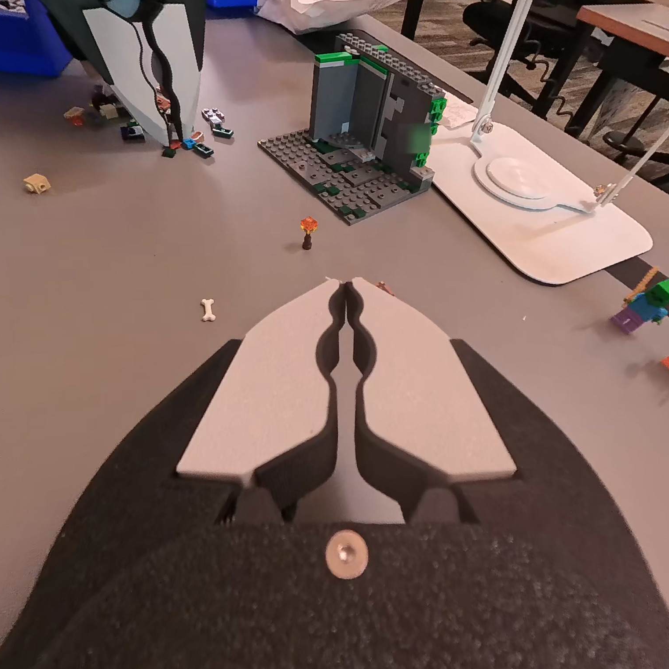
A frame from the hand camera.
Q1. Estimate the camera's range to point (109,437). Answer in mm. Digits only.
A1. 167

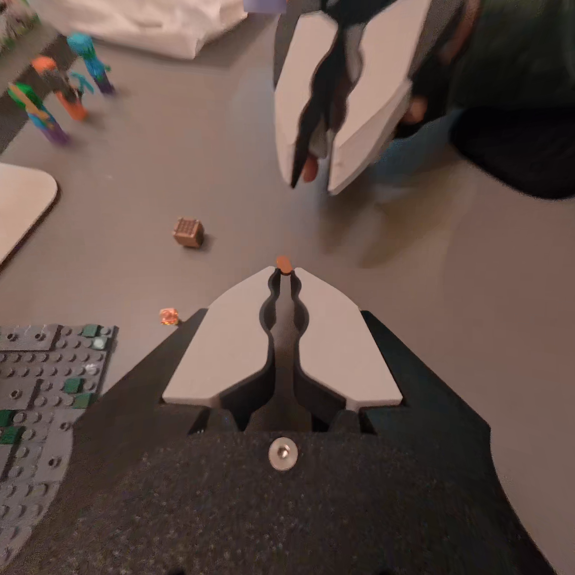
Q2. Estimate the camera's range to point (252,38). Answer in mm. Digits only.
A2. 319

